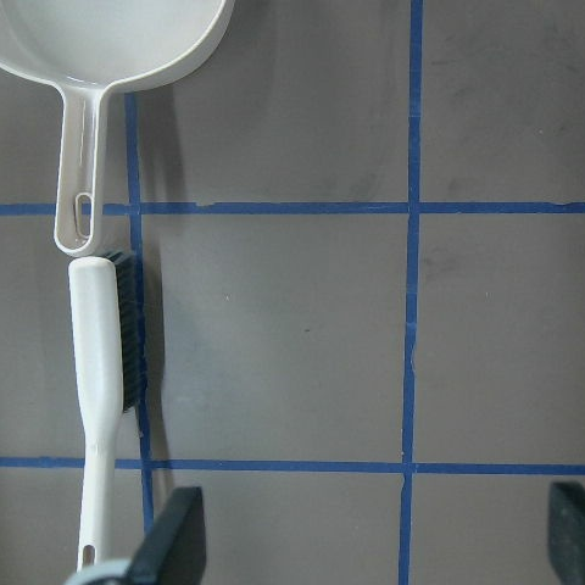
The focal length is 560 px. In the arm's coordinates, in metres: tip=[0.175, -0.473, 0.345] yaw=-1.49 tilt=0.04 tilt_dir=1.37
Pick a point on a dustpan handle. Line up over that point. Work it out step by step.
Dustpan handle: pixel (81, 167)
Spot straight below the gripper: (361, 325)
Gap right in the picture ~ -0.226 m
Gap up in the picture ~ 0.138 m
Picture right, in the arm's axes = (cos(yaw), sin(yaw)) = (cos(-1.49), sin(-1.49)) = (0.081, -0.997)
Picture up, in the arm's axes = (-sin(yaw), cos(yaw)) = (0.997, 0.081)
Move = gap right * picture right + gap up * picture up = -0.226 * (0.081, -0.997) + 0.138 * (0.997, 0.081) = (0.119, 0.236) m
New position = tip + move = (0.175, -0.473) + (0.119, 0.236) = (0.294, -0.237) m
Distance to move = sqrt(0.119**2 + 0.236**2) = 0.264 m
Lined up already (within 0.02 m)? 0.264 >= 0.02, so no
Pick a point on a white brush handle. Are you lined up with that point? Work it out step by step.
White brush handle: pixel (92, 274)
Spot straight below the gripper: (361, 325)
Gap right in the picture ~ -0.214 m
Gap up in the picture ~ 0.051 m
Picture right, in the arm's axes = (cos(yaw), sin(yaw)) = (cos(-1.49), sin(-1.49)) = (0.081, -0.997)
Picture up, in the arm's axes = (-sin(yaw), cos(yaw)) = (0.997, 0.081)
Move = gap right * picture right + gap up * picture up = -0.214 * (0.081, -0.997) + 0.051 * (0.997, 0.081) = (0.034, 0.217) m
New position = tip + move = (0.175, -0.473) + (0.034, 0.217) = (0.209, -0.256) m
Distance to move = sqrt(0.034**2 + 0.217**2) = 0.220 m
Lined up (within 0.02 m)? 0.220 >= 0.02, so no
